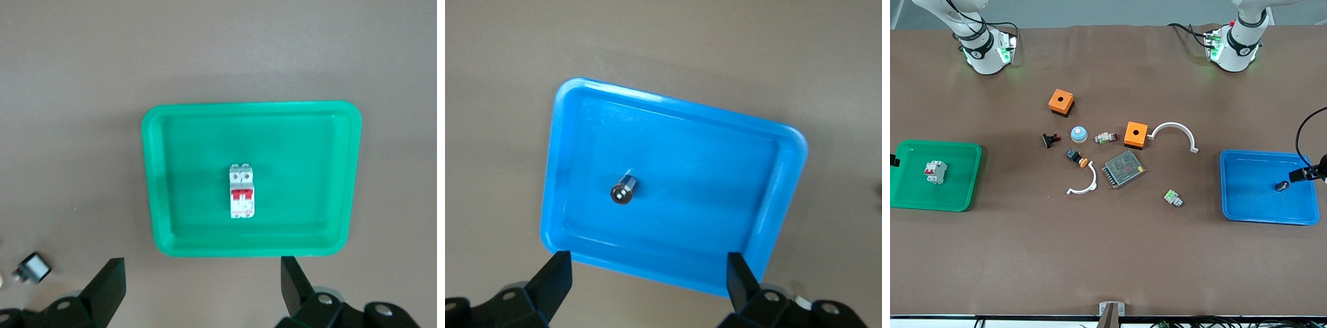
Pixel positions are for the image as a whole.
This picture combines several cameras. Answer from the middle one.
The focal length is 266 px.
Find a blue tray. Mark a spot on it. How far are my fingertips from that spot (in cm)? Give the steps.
Where the fingertips would meet: pixel (649, 267), depth ~ 16.4 cm
Blue tray: pixel (704, 177), depth ~ 38.3 cm
Forward = object depth - fingertip depth = 38.3 - 16.4 = 21.9 cm
Right of the fingertips ~ 6.6 cm
Down from the fingertips ~ -4.6 cm
Total distance = sqrt(forward**2 + right**2 + down**2) = sqrt(21.9**2 + 6.6**2 + (-4.6)**2) = 23.3 cm
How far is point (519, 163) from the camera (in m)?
0.396
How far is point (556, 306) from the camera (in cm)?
13.2
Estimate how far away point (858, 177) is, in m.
0.371
